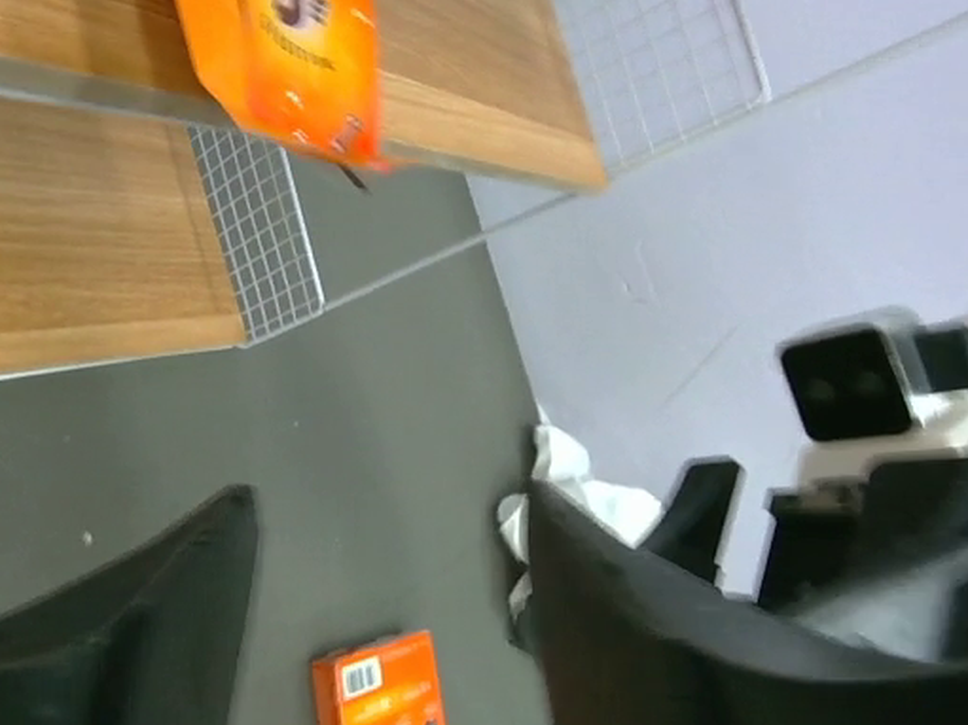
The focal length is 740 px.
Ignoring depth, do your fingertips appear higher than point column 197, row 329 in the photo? no
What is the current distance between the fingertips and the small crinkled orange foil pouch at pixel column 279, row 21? 0.093 metres
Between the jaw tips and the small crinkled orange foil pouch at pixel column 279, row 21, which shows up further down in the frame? the jaw tips
